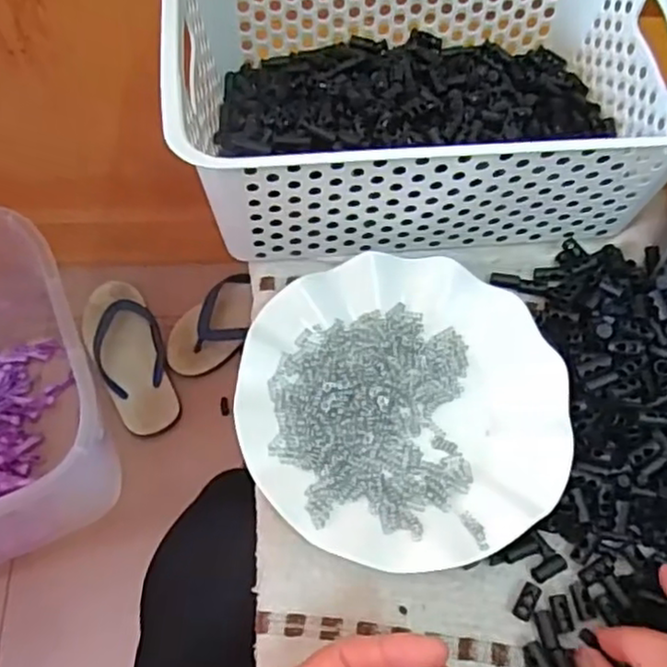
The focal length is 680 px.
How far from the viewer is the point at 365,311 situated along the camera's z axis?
0.419m

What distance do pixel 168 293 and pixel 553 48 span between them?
71.4 centimetres

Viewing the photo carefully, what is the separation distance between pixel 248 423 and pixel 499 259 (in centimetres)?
19.9

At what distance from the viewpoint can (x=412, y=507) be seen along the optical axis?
0.365m

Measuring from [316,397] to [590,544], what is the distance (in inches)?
6.58

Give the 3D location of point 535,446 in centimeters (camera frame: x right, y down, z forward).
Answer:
(11.3, 6.3, 37.8)

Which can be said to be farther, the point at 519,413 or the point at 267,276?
the point at 267,276

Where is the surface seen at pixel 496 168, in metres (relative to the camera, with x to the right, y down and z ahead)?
(0.088, -0.089, 0.366)

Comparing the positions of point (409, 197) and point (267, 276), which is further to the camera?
point (267, 276)

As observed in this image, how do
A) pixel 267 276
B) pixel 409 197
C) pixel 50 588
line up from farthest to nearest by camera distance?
pixel 50 588 → pixel 267 276 → pixel 409 197

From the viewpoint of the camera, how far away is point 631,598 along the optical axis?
348 millimetres

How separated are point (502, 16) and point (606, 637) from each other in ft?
1.369

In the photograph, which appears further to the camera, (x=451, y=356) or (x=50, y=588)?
(x=50, y=588)

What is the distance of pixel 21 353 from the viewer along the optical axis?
92.1cm

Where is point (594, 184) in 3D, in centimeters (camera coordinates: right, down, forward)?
(15.3, -8.7, 39.5)

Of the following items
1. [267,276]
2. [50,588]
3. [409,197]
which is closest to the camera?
[409,197]

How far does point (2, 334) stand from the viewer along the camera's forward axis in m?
0.946

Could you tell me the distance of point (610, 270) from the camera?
42.2 cm

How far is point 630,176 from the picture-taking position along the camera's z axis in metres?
0.394

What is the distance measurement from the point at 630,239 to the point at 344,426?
232mm

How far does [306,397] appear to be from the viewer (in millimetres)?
389

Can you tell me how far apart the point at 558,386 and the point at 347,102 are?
21.9 centimetres

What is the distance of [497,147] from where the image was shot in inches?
14.07
